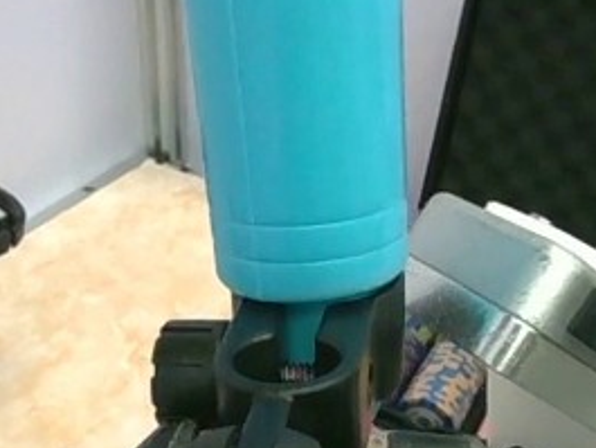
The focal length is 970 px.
Q1. How far from the camera would you say the spot at pixel <561, 298> is?
Options: 8.6 cm | 15.7 cm
A1. 15.7 cm

Q2. From where this photo was taken, how far away is the spot at pixel <239, 194>?
Options: 13.5 cm | 6.5 cm
A2. 13.5 cm

Q3. Where along the depth axis is the spot at pixel <464, 219>, counting from the camera?
Options: 9.2 cm | 34.5 cm | 66.7 cm | 17.8 cm
A3. 17.8 cm

Q4. How far is the spot at pixel <68, 253> from where the picture was taken?
Options: 77.5 cm | 145.5 cm
A4. 77.5 cm

Q5. What depth would a depth sensor at the camera report for the spot at pixel <320, 372>?
Options: 27.4 cm | 55.6 cm | 112.8 cm | 13.5 cm
A5. 13.5 cm

Q6. Based on this photo, what's the distance between the spot at pixel <561, 298> and the spot at pixel <239, 194>?
Options: 3.9 cm | 5.7 cm | 8.5 cm
A6. 5.7 cm

